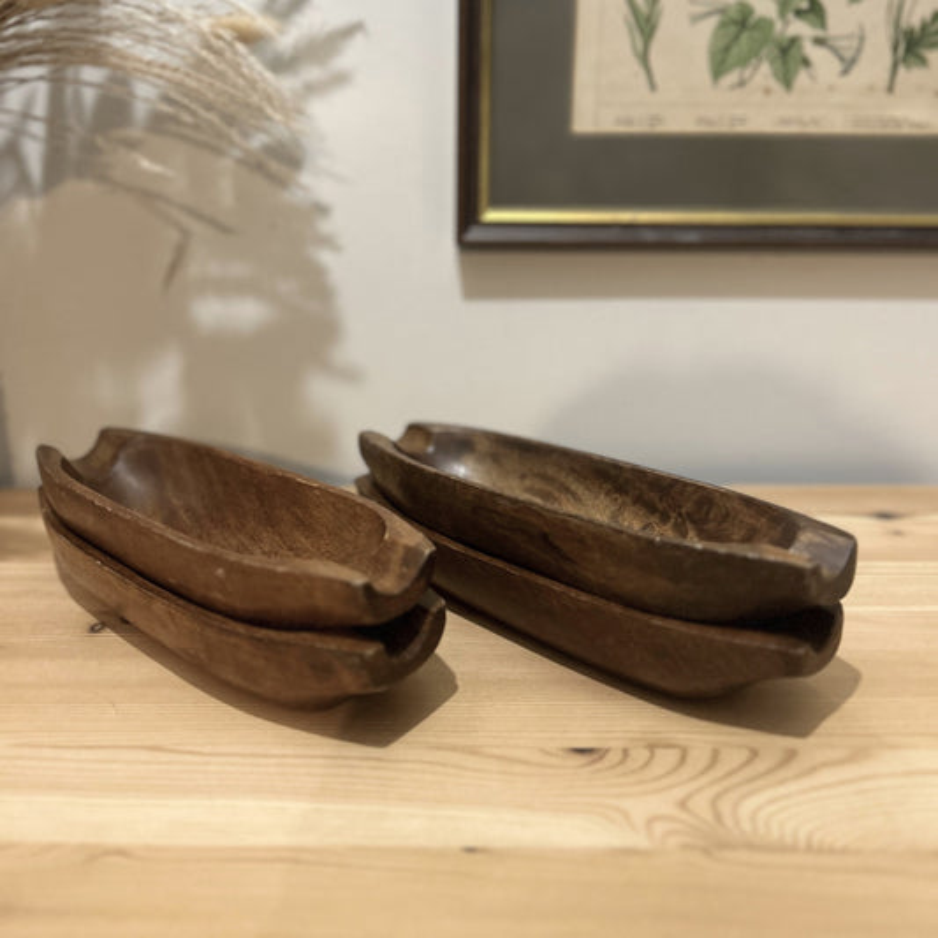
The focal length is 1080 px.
[INFO] lens-to-teak wooden bowl at pixel column 613, row 523 distance (inches): 18.7
